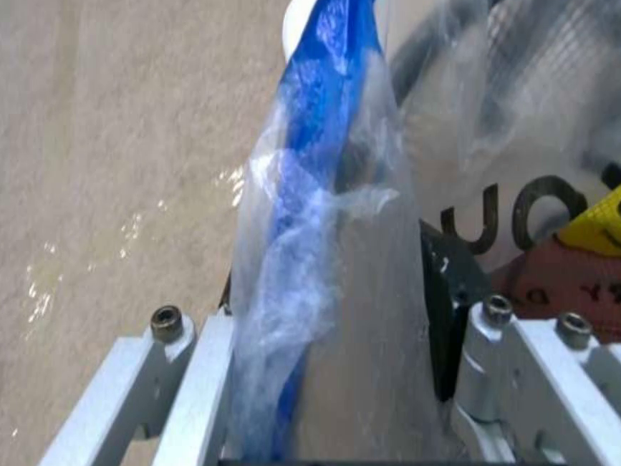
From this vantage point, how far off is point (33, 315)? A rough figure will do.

37 cm

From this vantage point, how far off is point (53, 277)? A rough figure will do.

38 cm

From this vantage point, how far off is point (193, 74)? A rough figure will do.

43 cm

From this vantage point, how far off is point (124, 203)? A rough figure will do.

39 cm

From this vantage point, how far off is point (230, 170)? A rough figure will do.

37 cm

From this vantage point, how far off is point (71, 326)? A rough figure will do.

35 cm

